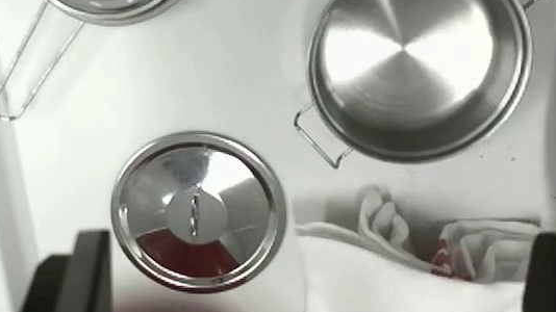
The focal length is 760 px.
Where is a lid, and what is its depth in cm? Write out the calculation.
Location: (196, 202)
Endpoints: (111, 212), (284, 212)
Span in pixels = 284 - 111 = 173 px
True span: about 9.9 cm
Distance = focal length * true span / span in pixels = 760 * 9.9 / 173 = 43.5 cm
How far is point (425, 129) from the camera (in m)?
0.383
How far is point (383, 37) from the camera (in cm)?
37.6
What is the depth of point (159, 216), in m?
0.437
